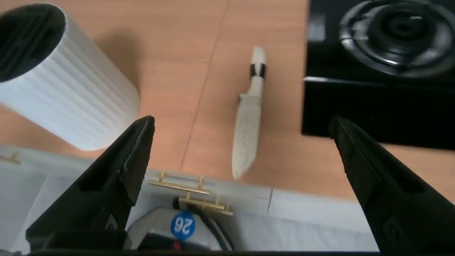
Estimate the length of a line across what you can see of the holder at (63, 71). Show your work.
Real size: about 13.6 cm
Endpoints: (21, 114), (92, 42)
Size in pixels = sqrt((92 - 21)^2 + (114 - 42)^2) = 101 px
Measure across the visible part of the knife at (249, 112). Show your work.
Real size: about 4.3 cm
Endpoints: (237, 111), (261, 114)
Size in pixels = sqrt((261 - 237)^2 + (114 - 111)^2) = 24 px
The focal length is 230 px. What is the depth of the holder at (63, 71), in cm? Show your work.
Distance from the camera = focal length * real size / size in pixels = 230 * 13.6 / 101 = 31.0 cm
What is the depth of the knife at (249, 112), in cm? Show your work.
Distance from the camera = focal length * real size / size in pixels = 230 * 4.3 / 24 = 41.2 cm
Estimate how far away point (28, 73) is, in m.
0.27
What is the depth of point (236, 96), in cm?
45.3
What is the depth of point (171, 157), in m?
0.41
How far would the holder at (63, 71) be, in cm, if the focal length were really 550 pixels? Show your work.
Distance from the camera = focal length * real size / size in pixels = 550 * 13.6 / 101 = 74.1 cm
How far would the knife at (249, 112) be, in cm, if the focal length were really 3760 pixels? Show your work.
Distance from the camera = focal length * real size / size in pixels = 3760 * 4.3 / 24 = 673.7 cm
